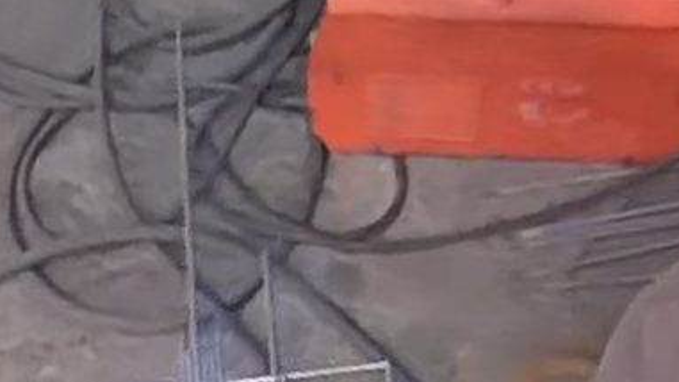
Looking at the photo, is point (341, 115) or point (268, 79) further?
point (268, 79)

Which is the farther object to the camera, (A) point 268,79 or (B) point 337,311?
(A) point 268,79

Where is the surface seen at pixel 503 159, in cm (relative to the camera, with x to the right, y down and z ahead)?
(14.3, -2.7, 120.9)

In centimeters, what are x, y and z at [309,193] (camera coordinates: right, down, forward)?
(-2.6, 0.2, 122.3)

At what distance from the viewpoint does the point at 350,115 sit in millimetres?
1152

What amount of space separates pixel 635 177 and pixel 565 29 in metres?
0.18

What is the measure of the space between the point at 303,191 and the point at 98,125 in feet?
0.67

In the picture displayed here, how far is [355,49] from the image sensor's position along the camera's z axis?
108.0 centimetres

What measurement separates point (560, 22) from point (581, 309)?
9.41 inches

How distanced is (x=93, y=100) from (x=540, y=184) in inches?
16.38

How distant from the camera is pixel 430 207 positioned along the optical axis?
1201 mm

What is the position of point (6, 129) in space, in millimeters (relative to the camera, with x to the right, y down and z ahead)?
(-302, -56, 1276)

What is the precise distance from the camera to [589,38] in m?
1.09

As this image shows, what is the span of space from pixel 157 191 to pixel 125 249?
0.08 metres

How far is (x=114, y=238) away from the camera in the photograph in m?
1.20

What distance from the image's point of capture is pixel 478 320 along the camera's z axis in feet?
3.76

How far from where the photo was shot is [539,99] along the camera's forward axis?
1142 millimetres

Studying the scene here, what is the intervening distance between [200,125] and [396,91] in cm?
22.4

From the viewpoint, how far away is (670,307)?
23.79 inches

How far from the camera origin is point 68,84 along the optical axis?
129.2 centimetres

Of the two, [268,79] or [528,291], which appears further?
[268,79]
